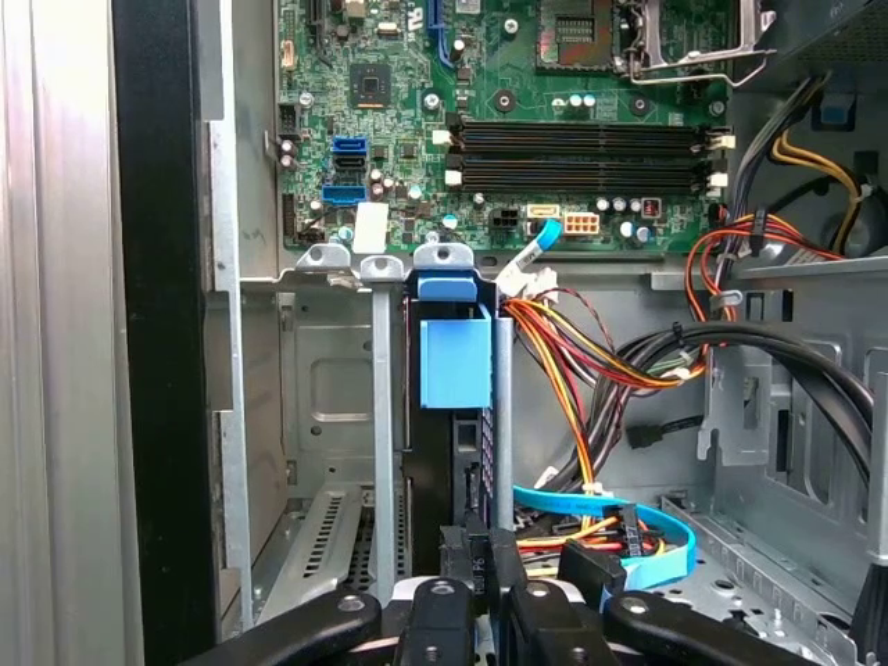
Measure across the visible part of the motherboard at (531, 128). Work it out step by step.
True size ≈ 23.8 cm
Edge pixels: (278, 128), (722, 128)
Size in the image = 722 − 278 = 444 px
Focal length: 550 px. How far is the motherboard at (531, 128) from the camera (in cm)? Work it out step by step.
Depth = focal length × true size / size in the image = 550 × 23.8 / 444 = 29.5 cm
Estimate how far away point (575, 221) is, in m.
0.298
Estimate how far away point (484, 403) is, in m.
0.165
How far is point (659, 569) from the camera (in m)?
0.142
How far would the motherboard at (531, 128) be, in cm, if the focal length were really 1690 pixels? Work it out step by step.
Depth = focal length × true size / size in the image = 1690 × 23.8 / 444 = 90.6 cm
